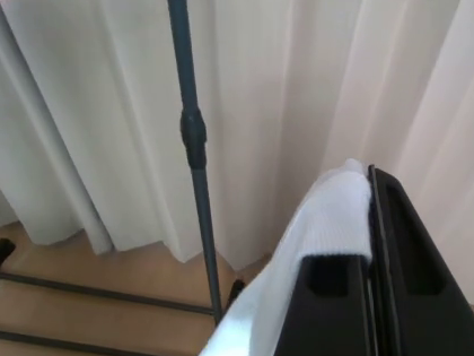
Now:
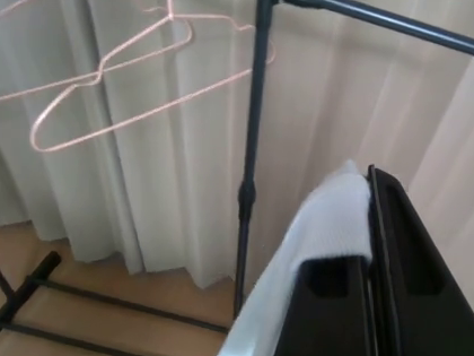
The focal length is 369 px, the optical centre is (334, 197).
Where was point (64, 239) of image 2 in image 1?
[15, 222]
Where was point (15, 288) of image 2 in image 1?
out of view
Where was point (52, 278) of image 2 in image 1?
[5, 269]
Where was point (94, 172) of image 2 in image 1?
[28, 137]
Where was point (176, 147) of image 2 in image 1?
[118, 93]
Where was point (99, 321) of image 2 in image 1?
[65, 313]
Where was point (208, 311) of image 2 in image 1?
[191, 291]
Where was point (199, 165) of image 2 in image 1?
[148, 112]
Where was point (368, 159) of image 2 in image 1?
[359, 82]
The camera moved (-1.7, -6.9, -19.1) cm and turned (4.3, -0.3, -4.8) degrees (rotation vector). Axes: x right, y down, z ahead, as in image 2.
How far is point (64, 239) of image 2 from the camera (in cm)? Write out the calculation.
Same point in image 1: (15, 222)
Lens distortion: too large to triangulate
Depth: about 141.6 cm
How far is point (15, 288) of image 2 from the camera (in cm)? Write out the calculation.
Same point in image 1: out of view, so can't triangulate
Depth: about 125.1 cm
